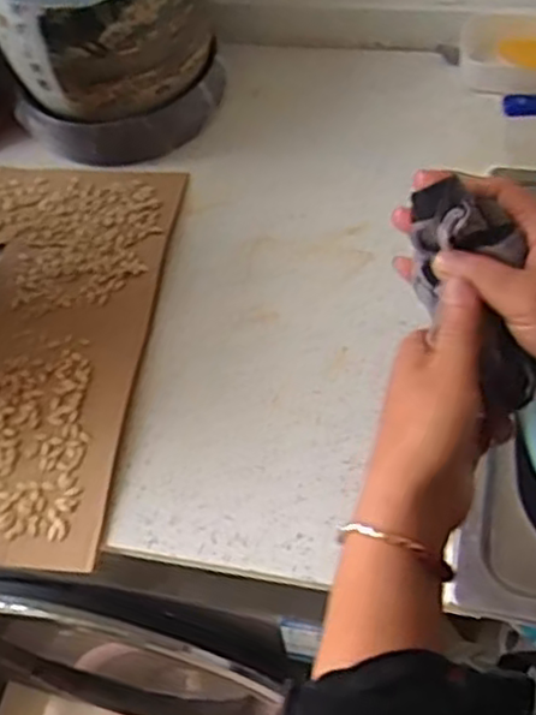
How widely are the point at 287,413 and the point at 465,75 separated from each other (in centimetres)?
42.1

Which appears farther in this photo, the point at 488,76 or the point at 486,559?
the point at 488,76

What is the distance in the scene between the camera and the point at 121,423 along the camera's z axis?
2.120 feet

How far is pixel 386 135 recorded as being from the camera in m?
0.835

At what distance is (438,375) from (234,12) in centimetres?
61.3

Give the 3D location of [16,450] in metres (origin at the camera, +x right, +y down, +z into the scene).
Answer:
(-0.198, 0.073, 0.640)

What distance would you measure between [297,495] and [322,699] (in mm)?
262

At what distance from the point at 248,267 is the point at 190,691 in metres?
0.635

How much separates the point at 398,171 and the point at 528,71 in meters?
0.167

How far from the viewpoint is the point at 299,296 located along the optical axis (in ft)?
2.320

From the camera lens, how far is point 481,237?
44.0cm

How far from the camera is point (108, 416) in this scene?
0.647 m

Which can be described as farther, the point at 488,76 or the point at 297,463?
the point at 488,76

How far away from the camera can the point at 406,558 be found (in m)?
0.373

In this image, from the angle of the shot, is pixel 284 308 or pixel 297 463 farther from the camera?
pixel 284 308

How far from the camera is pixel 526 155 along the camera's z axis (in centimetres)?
78.4

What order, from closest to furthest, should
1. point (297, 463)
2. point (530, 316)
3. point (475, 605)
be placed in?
point (530, 316), point (475, 605), point (297, 463)

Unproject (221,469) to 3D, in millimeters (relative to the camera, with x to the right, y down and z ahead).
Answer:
(-36, 85, 625)

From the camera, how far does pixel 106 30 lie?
2.293ft

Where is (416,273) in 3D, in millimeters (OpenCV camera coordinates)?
(88, -50, 488)

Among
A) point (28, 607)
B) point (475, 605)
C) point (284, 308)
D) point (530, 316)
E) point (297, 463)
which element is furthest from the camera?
point (28, 607)

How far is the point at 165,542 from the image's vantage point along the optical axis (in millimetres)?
595

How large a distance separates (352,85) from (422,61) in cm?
7.8
